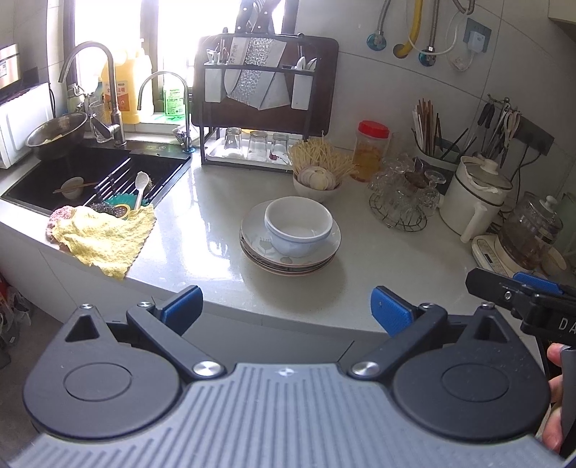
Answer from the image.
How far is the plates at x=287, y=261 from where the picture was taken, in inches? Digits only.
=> 17.9
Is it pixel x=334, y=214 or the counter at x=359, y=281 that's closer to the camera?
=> counter at x=359, y=281
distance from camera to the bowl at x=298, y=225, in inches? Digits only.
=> 21.0
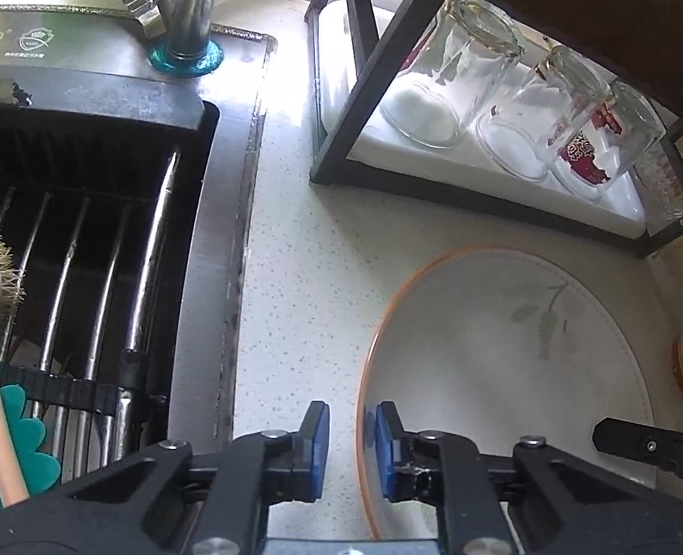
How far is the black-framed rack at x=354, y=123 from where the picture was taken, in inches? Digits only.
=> 7.7
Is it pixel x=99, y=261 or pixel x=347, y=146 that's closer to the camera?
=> pixel x=347, y=146
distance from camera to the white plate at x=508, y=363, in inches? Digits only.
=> 8.8
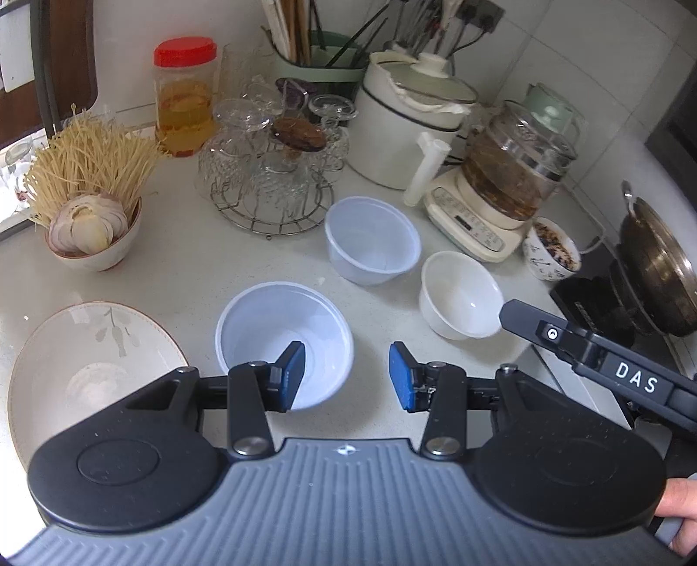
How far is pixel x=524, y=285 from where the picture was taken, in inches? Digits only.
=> 19.3
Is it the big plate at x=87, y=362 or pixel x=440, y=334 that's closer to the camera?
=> big plate at x=87, y=362
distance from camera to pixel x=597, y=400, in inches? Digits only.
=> 15.4
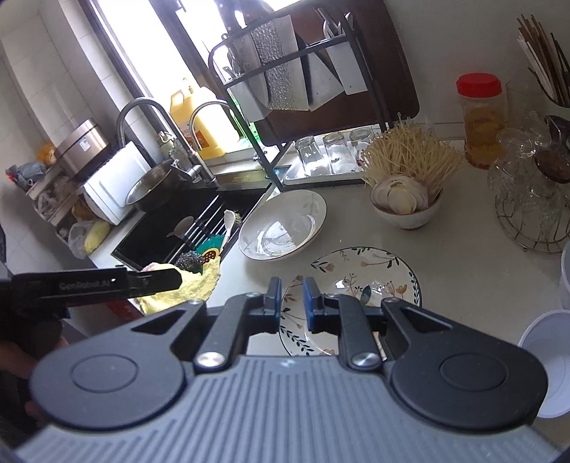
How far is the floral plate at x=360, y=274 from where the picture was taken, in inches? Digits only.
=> 14.2
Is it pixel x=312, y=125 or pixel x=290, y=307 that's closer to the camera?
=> pixel x=290, y=307
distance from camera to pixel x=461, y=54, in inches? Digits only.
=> 13.9
